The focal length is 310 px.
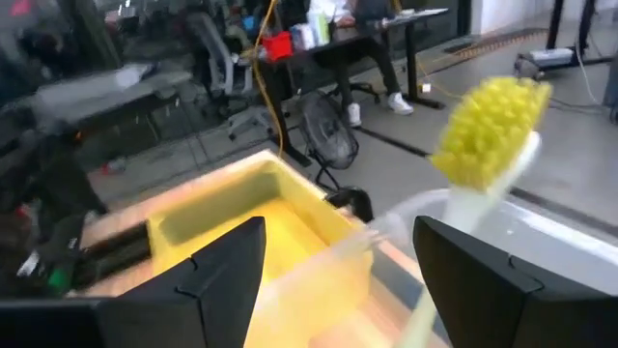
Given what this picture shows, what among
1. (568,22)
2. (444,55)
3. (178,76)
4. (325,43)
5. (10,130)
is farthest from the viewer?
(444,55)

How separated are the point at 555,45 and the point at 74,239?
12.978 ft

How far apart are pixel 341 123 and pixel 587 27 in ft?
7.384

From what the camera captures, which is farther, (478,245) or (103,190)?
(103,190)

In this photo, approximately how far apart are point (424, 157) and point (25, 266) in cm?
206.8

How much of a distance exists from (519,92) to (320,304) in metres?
0.219

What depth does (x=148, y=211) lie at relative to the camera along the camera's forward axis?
51.1 centimetres

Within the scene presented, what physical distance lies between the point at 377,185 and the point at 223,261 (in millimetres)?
1913

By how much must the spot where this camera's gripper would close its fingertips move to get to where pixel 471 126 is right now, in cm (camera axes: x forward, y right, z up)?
(4.3, 6.6, 4.2)

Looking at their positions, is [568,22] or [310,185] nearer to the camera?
[310,185]

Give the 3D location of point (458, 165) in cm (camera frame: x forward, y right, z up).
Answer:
(15.7, 7.2, 0.4)

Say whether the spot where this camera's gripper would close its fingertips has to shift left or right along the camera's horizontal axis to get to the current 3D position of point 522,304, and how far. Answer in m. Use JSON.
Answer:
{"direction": "right", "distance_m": 0.029}

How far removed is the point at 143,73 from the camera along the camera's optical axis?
893mm

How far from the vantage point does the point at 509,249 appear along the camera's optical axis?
171 mm

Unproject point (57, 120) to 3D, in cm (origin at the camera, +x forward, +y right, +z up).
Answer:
(52.1, -43.5, 9.0)

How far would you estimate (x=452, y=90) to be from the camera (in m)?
2.959

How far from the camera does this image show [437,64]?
3.686 m

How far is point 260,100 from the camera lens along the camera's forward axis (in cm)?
313.3

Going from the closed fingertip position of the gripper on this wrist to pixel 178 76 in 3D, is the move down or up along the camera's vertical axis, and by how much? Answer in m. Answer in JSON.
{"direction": "up", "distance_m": 0.278}

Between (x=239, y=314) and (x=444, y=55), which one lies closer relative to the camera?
(x=239, y=314)

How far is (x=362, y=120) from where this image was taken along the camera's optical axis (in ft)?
9.220

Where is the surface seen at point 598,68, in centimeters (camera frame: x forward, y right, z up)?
(262.9, 239.9, 89.3)

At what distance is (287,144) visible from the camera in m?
2.452

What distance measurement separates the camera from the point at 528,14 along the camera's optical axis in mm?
3906

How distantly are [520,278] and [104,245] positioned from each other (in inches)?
20.24

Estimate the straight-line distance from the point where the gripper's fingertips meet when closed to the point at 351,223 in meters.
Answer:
0.207

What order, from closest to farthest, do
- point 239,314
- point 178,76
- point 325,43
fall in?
point 239,314, point 178,76, point 325,43
